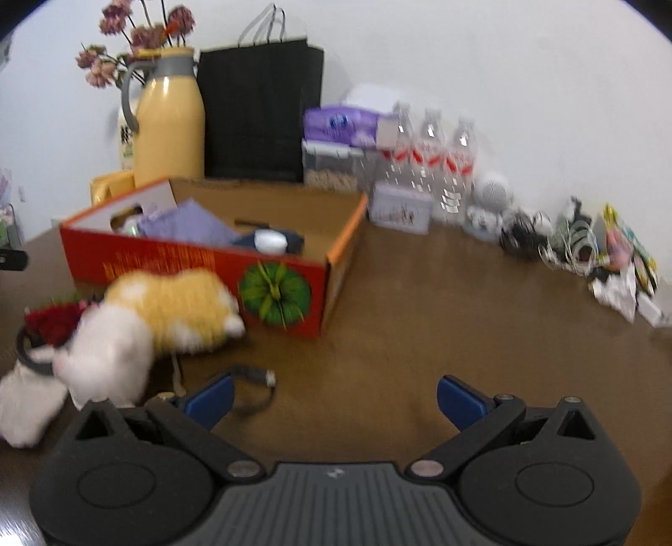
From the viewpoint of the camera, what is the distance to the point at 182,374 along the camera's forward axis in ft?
0.65

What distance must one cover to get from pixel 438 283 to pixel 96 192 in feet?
1.82

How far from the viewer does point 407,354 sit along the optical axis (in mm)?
248

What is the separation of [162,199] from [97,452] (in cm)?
47.2

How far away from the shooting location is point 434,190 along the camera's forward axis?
54.4 centimetres

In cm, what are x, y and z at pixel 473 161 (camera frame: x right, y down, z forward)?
(25.4, -26.3, 49.5)

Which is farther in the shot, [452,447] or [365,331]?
[365,331]

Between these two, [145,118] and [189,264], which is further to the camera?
[145,118]

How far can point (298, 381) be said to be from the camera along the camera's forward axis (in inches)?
8.31

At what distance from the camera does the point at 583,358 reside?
0.26 m

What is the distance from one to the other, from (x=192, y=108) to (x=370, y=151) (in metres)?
0.31

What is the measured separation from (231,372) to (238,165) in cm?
47.5

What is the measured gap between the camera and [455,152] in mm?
497

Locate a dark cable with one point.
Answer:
(256, 378)

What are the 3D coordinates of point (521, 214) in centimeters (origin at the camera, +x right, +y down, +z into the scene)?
(36.0, -17.3, 51.4)

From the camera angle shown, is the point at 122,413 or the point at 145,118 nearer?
the point at 122,413

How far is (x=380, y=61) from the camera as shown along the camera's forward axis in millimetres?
473

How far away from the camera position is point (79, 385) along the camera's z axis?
121 millimetres
